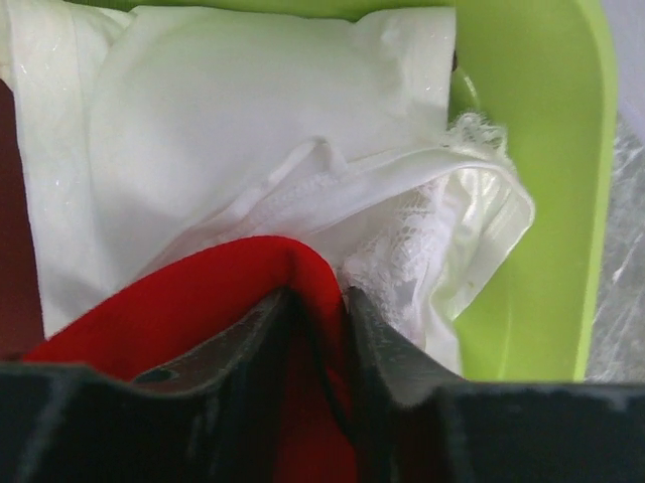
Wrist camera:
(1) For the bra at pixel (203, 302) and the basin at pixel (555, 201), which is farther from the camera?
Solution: basin
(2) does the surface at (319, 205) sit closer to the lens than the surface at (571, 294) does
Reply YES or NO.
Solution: YES
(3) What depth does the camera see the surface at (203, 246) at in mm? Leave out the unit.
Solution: 154
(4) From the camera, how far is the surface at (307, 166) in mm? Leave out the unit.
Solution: 160
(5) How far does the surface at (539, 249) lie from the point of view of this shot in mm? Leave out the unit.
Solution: 213
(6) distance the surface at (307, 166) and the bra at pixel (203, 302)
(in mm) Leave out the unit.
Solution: 62
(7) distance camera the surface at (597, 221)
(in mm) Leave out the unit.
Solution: 190
